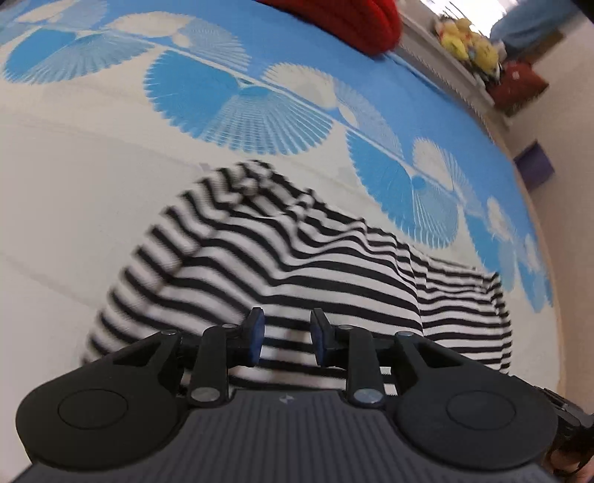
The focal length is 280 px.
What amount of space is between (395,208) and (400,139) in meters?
0.19

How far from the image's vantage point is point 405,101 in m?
0.56

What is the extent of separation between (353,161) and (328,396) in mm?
327

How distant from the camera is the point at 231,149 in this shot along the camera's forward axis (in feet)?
0.85

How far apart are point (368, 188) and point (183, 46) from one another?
33.9 centimetres

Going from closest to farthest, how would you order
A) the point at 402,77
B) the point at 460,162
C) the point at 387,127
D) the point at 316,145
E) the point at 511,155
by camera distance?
the point at 316,145
the point at 387,127
the point at 460,162
the point at 402,77
the point at 511,155

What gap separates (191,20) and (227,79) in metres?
0.22

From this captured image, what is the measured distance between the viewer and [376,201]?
0.33 meters

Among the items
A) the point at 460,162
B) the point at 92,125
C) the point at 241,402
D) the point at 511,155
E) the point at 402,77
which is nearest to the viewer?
the point at 241,402

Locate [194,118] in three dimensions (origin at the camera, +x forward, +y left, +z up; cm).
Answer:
(25.7, 10.0, 13.8)

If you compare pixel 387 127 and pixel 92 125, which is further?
pixel 387 127

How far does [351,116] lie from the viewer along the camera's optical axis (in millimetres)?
397

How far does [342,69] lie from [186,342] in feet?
1.91

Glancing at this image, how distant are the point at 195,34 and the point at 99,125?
263mm

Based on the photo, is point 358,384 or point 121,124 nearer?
point 358,384

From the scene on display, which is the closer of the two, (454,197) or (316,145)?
(316,145)

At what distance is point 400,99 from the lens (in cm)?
54.4

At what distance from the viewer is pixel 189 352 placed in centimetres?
8.6

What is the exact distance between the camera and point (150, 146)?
0.22 metres

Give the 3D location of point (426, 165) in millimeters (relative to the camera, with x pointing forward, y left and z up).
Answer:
(445, -251, 154)

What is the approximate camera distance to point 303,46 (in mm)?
457

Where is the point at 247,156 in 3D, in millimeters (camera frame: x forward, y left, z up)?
(265, 42, 93)

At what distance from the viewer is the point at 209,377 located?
0.221 feet
